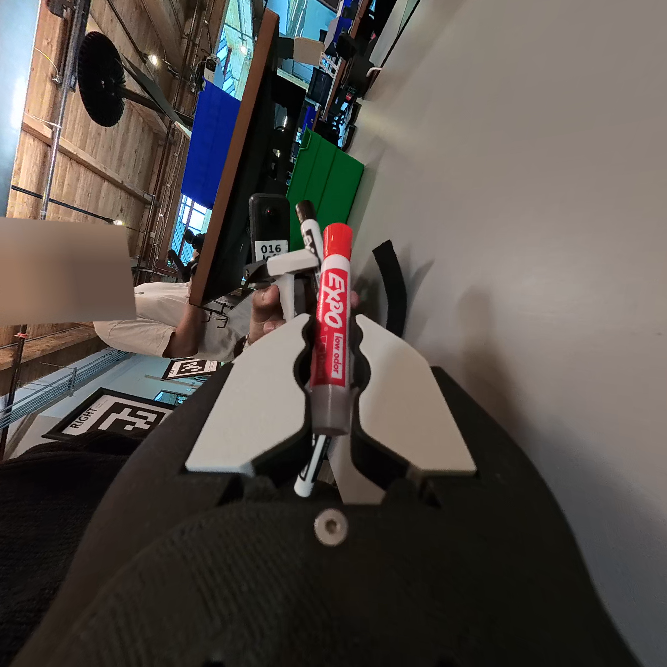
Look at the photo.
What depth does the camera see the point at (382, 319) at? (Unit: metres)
0.235
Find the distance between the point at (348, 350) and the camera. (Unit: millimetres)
129
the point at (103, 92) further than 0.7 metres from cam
Yep.
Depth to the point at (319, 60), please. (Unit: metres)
2.203
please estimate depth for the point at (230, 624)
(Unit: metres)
0.040
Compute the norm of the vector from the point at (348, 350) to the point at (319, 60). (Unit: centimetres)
299.2
